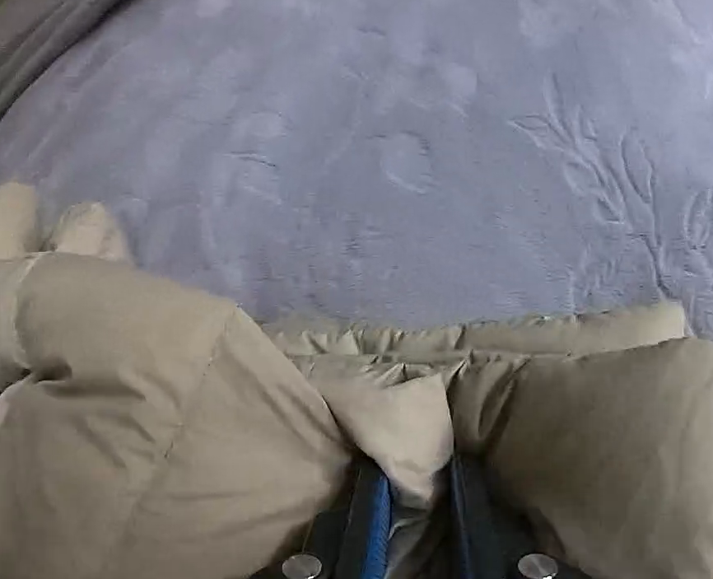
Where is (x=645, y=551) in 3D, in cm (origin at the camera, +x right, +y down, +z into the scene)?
(5.4, 4.9, 7.6)

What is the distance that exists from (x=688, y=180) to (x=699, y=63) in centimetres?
5.7

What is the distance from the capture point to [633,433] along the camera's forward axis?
0.286 feet

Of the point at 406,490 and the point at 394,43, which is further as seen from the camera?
the point at 394,43

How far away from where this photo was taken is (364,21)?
250mm

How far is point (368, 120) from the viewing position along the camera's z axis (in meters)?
0.22

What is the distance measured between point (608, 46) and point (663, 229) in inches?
3.35

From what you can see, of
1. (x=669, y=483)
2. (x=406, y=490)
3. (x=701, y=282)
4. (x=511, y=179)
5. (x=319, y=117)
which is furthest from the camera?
(x=319, y=117)

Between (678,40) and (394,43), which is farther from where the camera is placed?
(394,43)

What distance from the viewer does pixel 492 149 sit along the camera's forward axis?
0.618ft

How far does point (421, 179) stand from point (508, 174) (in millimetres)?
33

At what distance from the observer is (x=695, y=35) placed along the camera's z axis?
159 millimetres

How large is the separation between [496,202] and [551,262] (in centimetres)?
3.2

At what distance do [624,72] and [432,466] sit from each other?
16.6cm

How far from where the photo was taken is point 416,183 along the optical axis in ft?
0.63

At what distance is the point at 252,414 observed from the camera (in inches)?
4.84

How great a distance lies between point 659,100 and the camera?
0.16 m

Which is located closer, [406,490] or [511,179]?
[406,490]

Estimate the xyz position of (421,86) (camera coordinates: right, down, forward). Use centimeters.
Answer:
(2.7, -9.2, 21.7)

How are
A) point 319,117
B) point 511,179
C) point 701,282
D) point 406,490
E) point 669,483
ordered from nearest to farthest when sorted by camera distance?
point 669,483 < point 406,490 < point 701,282 < point 511,179 < point 319,117

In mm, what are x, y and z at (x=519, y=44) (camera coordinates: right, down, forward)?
(67, -110, 198)

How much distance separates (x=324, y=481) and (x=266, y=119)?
0.623ft

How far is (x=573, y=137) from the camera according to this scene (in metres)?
0.18
